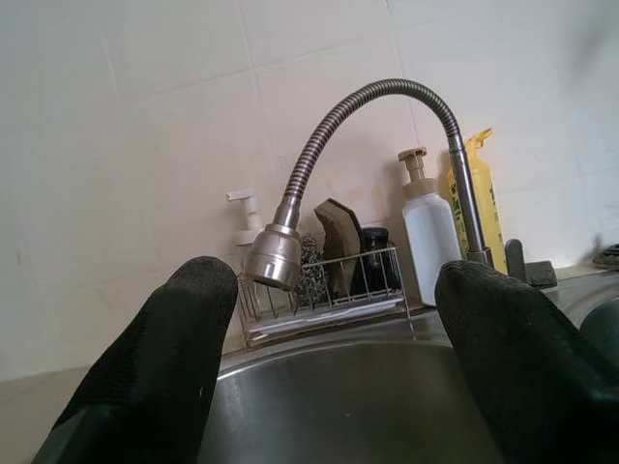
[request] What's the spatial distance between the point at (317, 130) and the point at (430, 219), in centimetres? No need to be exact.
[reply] Approx. 19 cm
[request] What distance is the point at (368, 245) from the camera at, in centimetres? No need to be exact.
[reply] Approx. 46 cm
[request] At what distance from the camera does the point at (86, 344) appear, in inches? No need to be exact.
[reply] Approx. 21 in
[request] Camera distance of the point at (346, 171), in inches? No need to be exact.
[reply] Approx. 20 in
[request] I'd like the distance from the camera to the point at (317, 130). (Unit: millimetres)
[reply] Approx. 324 mm
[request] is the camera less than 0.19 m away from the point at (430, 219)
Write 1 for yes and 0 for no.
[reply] 0
